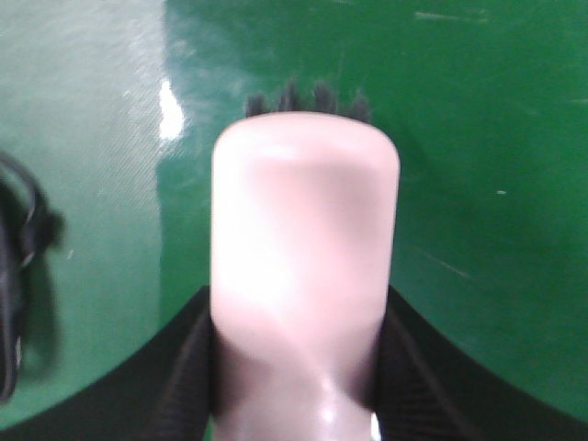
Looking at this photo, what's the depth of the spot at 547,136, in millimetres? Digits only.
191

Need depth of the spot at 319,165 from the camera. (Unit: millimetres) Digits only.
94

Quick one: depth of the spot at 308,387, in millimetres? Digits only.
94

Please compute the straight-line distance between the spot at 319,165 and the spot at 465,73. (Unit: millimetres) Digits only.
122

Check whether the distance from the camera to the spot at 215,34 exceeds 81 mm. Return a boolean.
true

